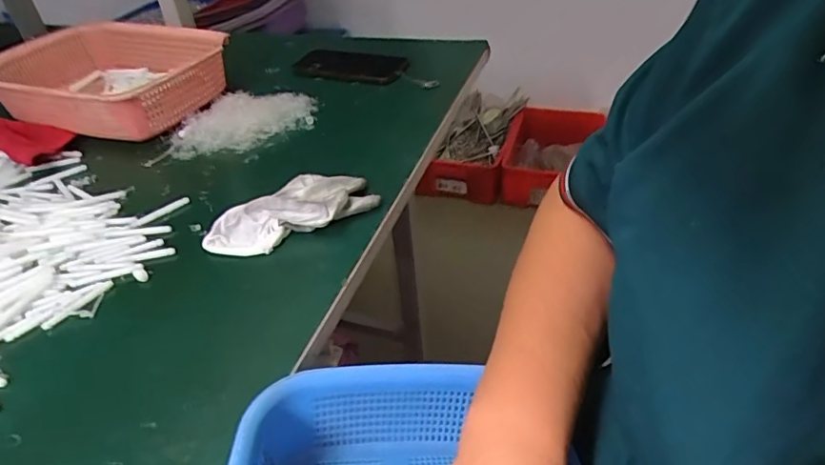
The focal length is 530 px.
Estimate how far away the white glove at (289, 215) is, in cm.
47.8
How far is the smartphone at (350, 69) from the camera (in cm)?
75.6
